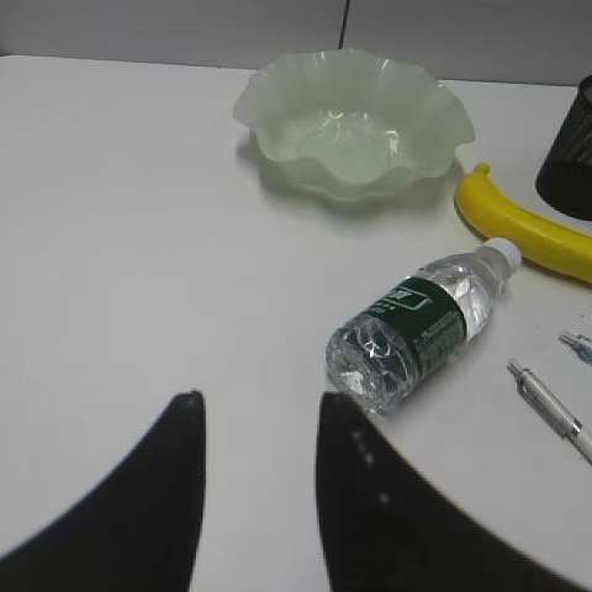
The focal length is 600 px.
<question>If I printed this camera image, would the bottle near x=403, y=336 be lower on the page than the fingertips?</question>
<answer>nope</answer>
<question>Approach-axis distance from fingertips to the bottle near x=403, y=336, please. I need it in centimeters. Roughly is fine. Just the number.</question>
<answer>23</answer>
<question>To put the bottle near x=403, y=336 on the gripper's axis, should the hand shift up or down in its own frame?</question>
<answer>down</answer>
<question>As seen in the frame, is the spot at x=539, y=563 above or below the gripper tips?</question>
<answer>below</answer>
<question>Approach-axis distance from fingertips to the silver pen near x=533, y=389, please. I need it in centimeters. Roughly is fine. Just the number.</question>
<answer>26</answer>
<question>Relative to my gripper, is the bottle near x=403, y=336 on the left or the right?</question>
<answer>right</answer>
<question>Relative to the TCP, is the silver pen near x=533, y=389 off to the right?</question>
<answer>yep</answer>
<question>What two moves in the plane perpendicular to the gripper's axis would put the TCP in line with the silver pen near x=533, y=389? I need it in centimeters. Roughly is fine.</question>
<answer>right by 19, then down by 15</answer>
